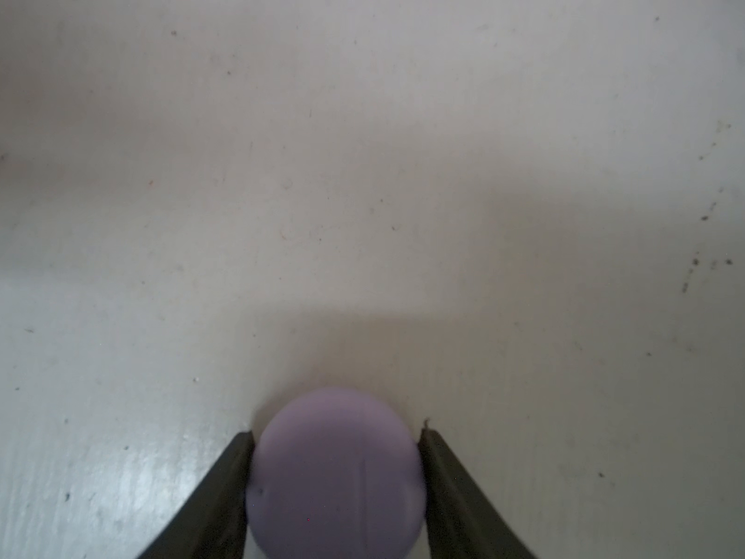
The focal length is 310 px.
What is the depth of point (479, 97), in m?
0.115
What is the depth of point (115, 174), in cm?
10.4
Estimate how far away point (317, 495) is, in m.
0.079
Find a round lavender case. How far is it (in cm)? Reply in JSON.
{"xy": [335, 486], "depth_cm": 8.0}
